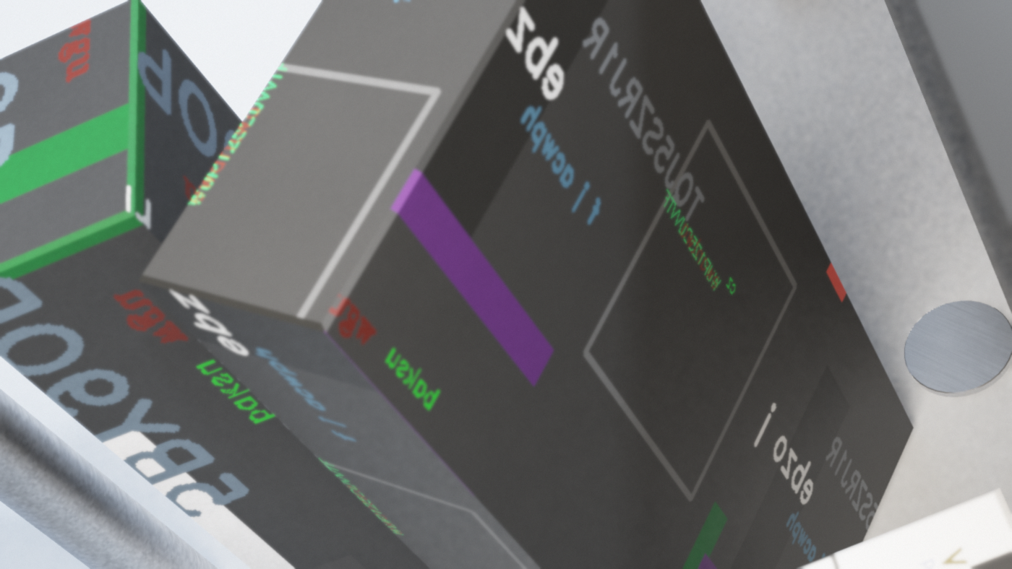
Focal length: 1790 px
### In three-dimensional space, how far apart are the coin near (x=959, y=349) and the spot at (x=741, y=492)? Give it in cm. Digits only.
8.9

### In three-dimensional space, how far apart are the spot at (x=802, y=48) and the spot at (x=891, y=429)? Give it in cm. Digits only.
12.8

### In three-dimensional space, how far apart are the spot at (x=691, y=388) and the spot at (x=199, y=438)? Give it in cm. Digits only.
8.4

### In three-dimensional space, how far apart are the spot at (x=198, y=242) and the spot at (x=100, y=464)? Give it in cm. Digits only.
25.6

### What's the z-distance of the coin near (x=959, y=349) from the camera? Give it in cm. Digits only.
39.7

